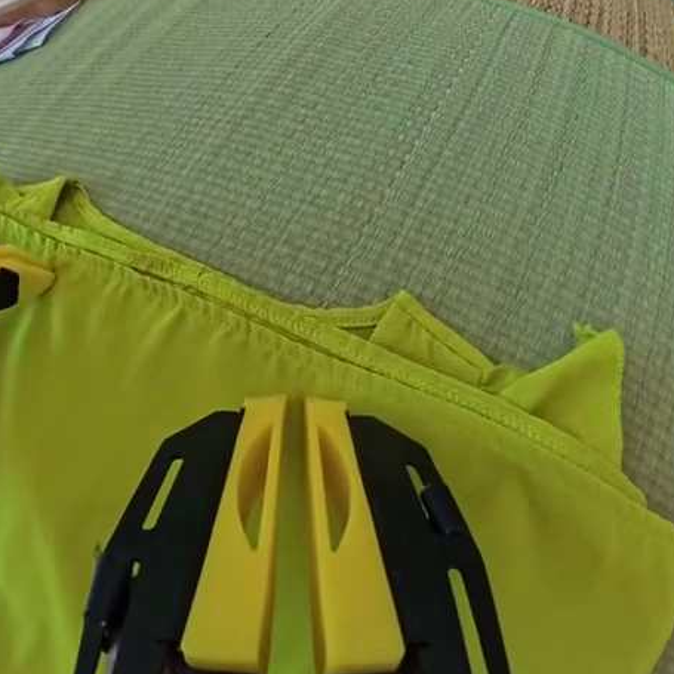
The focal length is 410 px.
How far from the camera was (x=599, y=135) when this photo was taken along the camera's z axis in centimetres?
25.5

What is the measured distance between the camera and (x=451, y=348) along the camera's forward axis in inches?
7.80

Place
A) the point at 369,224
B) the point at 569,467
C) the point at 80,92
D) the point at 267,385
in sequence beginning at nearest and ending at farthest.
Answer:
the point at 569,467 < the point at 267,385 < the point at 369,224 < the point at 80,92

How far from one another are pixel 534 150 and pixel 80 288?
0.299 m

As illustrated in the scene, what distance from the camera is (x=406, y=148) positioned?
255mm

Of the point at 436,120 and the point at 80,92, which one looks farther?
the point at 80,92

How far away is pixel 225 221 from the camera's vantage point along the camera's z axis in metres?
0.246

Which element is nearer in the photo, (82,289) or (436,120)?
(82,289)

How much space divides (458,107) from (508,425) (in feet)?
0.729

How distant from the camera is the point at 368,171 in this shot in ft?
0.820

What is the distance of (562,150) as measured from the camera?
250 mm

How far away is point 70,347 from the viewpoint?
0.211m

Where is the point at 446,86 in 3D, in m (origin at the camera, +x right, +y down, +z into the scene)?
(0.081, -0.183, 0.274)

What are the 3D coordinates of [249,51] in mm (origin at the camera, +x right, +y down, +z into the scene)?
(-66, -245, 309)

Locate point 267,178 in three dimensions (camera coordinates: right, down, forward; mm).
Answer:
(-42, -101, 255)

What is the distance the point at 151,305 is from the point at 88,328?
0.043 m

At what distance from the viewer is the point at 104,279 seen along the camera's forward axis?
0.733 ft

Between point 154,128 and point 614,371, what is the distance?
336 mm

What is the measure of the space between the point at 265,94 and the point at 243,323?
19.2 cm

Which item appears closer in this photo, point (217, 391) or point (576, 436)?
point (576, 436)

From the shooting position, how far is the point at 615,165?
245 millimetres

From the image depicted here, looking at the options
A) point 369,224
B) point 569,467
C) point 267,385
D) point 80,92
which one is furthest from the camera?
point 80,92

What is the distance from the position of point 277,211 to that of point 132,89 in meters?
0.215
